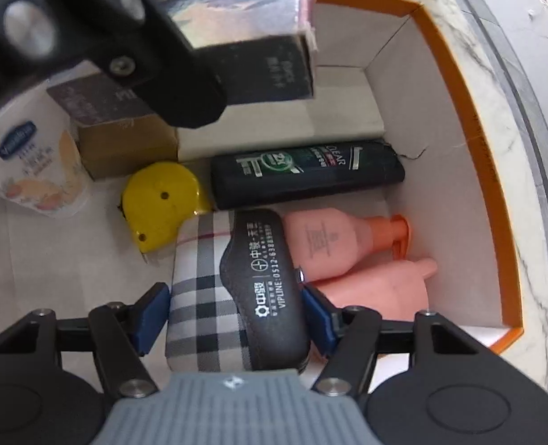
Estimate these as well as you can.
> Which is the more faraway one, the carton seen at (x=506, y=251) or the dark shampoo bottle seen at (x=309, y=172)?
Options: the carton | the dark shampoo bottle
the dark shampoo bottle
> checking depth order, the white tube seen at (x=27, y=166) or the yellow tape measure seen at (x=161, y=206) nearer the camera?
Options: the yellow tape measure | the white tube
the white tube
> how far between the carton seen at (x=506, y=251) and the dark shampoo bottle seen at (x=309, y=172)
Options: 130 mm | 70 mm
130 mm
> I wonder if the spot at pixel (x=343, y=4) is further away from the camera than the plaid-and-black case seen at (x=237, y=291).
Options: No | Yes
Yes
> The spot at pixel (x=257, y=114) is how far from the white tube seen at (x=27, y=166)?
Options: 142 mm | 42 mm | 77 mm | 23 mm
142 mm
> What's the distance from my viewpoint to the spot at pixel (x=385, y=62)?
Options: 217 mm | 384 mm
217 mm
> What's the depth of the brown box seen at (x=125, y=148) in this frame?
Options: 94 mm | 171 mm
171 mm
